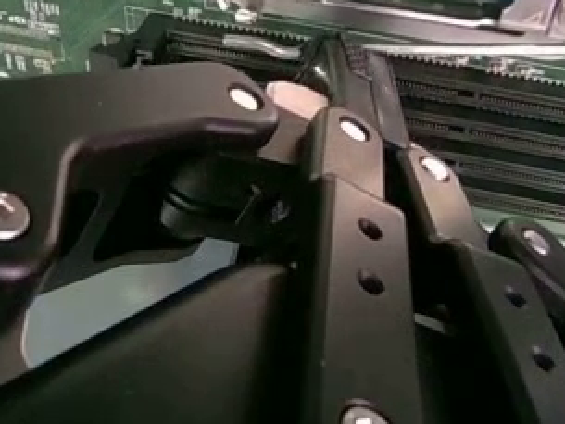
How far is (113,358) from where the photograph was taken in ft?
0.24

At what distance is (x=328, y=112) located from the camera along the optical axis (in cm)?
12.2

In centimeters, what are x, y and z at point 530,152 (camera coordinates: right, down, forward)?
(5.9, -1.4, 17.2)

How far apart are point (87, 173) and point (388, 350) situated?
0.140ft

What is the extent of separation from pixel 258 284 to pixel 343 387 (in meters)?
0.02

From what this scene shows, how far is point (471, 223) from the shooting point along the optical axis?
12.2cm

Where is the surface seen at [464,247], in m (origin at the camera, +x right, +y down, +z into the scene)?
(0.027, 0.005, 0.109)

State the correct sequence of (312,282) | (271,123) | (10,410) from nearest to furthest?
(10,410), (312,282), (271,123)

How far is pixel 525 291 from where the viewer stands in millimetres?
104

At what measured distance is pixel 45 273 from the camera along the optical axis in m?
0.08

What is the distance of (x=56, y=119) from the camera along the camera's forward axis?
0.09 meters

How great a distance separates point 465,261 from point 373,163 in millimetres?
22

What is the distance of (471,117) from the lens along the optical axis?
0.551ft

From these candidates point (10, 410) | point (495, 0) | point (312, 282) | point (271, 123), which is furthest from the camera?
point (495, 0)

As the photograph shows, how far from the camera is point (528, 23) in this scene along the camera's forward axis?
5.59 inches

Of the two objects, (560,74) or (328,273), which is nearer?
(328,273)

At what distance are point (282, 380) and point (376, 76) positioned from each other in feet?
0.27

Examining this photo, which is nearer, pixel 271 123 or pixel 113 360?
pixel 113 360

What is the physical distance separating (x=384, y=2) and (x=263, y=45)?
29mm

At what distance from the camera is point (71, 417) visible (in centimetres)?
6.5

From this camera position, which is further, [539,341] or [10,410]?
[539,341]

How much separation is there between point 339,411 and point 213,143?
0.164ft

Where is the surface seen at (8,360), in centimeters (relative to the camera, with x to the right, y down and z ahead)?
(-2.7, 1.4, 7.4)
